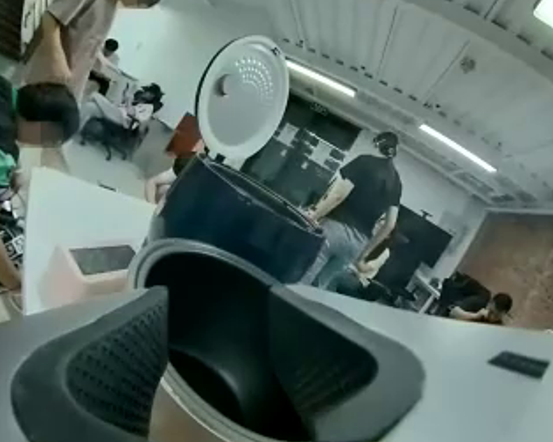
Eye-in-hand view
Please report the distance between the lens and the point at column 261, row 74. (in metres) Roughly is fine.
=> 0.5
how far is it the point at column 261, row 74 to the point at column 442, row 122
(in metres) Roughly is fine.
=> 4.0
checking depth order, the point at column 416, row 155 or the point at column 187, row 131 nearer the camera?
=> point at column 187, row 131
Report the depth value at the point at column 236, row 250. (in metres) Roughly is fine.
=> 0.4
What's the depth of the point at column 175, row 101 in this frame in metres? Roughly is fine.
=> 3.3
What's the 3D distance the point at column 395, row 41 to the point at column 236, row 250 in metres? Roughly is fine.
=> 3.2
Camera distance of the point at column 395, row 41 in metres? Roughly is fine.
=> 2.5
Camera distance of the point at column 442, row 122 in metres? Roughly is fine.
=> 3.5
